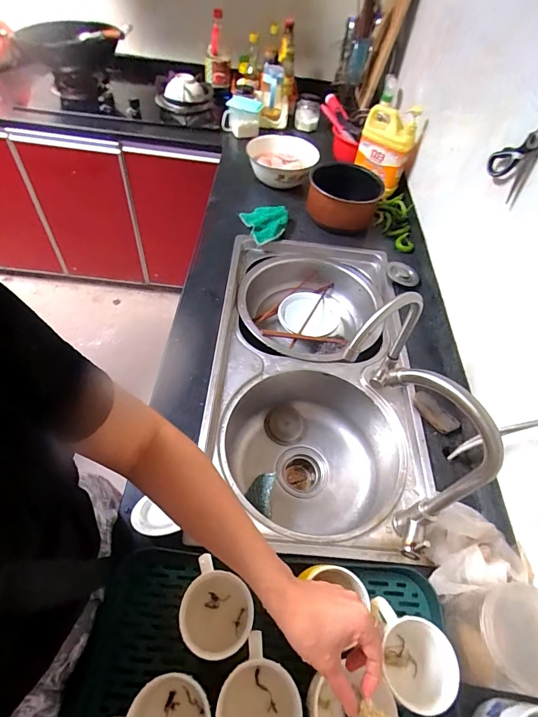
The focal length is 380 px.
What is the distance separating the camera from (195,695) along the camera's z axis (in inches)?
17.00

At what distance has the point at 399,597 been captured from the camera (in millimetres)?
514

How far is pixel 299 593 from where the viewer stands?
343mm

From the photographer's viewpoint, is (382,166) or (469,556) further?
(382,166)

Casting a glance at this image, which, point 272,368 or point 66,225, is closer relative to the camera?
point 272,368

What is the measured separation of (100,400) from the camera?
1.040ft

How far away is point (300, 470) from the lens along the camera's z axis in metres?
0.854

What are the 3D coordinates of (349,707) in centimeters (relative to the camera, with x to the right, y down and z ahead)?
(7.1, 31.0, 33.4)

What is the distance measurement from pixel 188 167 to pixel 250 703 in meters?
1.455

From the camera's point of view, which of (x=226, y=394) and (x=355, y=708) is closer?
(x=355, y=708)

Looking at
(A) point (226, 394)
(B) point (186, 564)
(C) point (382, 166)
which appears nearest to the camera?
(B) point (186, 564)

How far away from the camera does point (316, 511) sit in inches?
29.11

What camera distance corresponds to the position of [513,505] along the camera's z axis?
54.7 cm

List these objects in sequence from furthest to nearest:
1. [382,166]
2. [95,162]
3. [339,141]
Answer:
[95,162], [339,141], [382,166]

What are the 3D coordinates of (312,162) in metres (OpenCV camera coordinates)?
(0.134, -0.598, 1.149)

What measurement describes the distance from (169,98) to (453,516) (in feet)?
5.036

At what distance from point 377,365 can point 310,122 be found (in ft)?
3.394

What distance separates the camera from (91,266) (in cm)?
169.3

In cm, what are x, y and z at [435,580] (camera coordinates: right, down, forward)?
(22.8, 30.5, 51.8)

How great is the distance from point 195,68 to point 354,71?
1.922ft

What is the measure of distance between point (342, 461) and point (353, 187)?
0.715m

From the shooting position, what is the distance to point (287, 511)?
742mm

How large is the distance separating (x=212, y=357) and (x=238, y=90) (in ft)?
3.722
